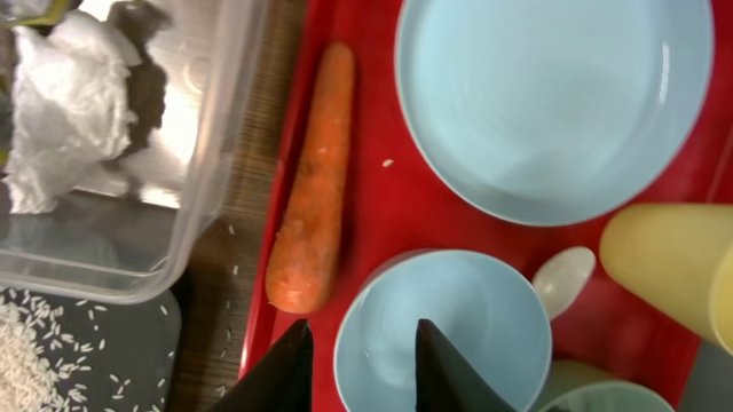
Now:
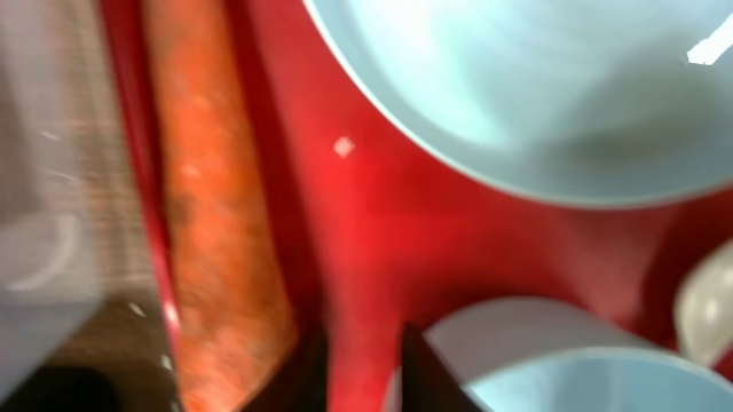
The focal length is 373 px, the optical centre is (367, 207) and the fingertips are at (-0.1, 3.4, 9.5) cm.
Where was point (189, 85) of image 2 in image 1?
[334, 111]
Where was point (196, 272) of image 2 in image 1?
[309, 202]
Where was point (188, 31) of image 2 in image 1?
[340, 87]
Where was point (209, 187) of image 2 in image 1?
[329, 161]
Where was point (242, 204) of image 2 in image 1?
[340, 174]
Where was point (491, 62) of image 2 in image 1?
[471, 142]
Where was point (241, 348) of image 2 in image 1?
[319, 248]
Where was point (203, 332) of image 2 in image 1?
[302, 234]
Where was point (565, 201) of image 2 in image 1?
[492, 213]
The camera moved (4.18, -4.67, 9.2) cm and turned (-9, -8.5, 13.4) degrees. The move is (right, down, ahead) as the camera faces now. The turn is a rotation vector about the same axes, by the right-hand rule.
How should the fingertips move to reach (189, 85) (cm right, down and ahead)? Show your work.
Same point in image 1: (334, 111)
Lens distortion: small
With the camera's turn undone = (334, 111) rotated by (9, 8.5, -13.4) degrees = (359, 51)
Parallax in x = 359 - 189 = 170 px
Pixels from centre = 359 - 367 = -8 px
Depth = (focal length · move right - pixels from centre · move ahead) / parallax = (373 · 4.18 - (-8) · 9.2) / 170 = (1559.14 - (-73.6)) / 170 = 1632.74 / 170 = 9.6 cm
Right of the camera = (x - centre x) · depth / focal length = (189 - 367) · 9.6 / 373 = -4.6 cm
Down from the camera = (y - centre y) · depth / focal length = (85 - 207) · 9.6 / 373 = -3.1 cm
Offset = (right, down, depth) - fingertips = (-4.6, -3.1, 9.6) - (-0.1, 3.4, 9.5) = (-4.5, -6.5, 0.1) cm
Between the fingers? no
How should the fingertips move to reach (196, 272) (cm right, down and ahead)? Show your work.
Same point in image 1: (309, 202)
Lens distortion: small
With the camera's turn undone = (309, 202) rotated by (9, 8.5, -13.4) degrees = (358, 151)
Parallax in x = 358 - 196 = 162 px
Pixels from centre = 358 - 367 = -9 px
Depth = (focal length · move right - pixels from centre · move ahead) / parallax = (373 · 4.18 - (-9) · 9.2) / 162 = (1559.14 - (-82.8)) / 162 = 1641.94 / 162 = 10.1 cm
Right of the camera = (x - centre x) · depth / focal length = (196 - 367) · 10.1 / 373 = -4.6 cm
Down from the camera = (y - centre y) · depth / focal length = (272 - 207) · 10.1 / 373 = 1.8 cm
Offset = (right, down, depth) - fingertips = (-4.6, 1.8, 10.1) - (-0.1, 3.4, 9.5) = (-4.5, -1.6, 0.6) cm
Between the fingers? maybe
